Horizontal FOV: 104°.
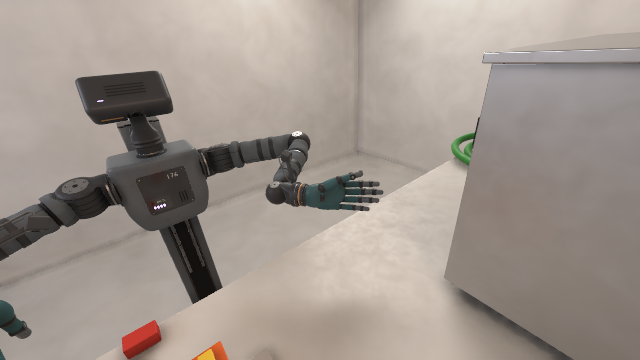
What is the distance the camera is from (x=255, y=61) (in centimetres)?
240.0

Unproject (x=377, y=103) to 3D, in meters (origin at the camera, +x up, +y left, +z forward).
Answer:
(0.955, -0.718, 3.152)

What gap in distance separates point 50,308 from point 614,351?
257.1 centimetres

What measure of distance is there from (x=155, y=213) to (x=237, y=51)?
6.550ft

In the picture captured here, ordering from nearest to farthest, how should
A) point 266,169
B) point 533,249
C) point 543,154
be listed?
1. point 543,154
2. point 533,249
3. point 266,169

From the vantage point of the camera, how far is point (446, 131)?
2.58 meters

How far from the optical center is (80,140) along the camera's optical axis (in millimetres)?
1825

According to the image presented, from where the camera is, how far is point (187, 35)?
2010mm

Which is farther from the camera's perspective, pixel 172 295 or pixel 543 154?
pixel 172 295

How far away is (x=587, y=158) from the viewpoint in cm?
32.6

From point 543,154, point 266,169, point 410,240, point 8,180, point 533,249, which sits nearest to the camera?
point 543,154

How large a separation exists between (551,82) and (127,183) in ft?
2.97

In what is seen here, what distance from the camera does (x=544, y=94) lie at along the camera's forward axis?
1.108ft

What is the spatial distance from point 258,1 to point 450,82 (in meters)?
1.91

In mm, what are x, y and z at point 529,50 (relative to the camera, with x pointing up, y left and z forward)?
(172, -278, 335)

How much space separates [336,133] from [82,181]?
9.462 ft

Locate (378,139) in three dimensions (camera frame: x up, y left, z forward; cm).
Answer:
(53.5, -77.3, 333.5)

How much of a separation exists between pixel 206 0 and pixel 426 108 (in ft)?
7.34

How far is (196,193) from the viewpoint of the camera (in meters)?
0.80

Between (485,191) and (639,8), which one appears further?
(639,8)

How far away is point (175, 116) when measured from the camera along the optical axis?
2143mm

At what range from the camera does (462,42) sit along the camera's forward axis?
2.20 m

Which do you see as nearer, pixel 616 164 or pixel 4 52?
pixel 616 164
